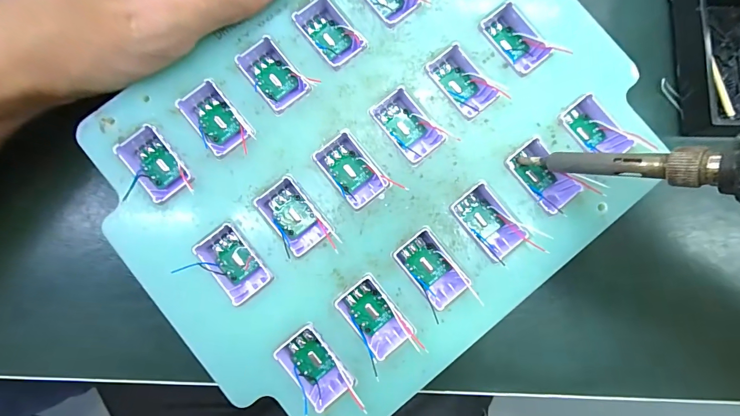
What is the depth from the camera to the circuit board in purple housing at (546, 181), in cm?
16.0
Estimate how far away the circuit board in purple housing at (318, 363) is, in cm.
15.0
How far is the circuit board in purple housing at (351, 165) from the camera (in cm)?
15.8
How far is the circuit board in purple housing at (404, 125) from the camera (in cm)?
16.0
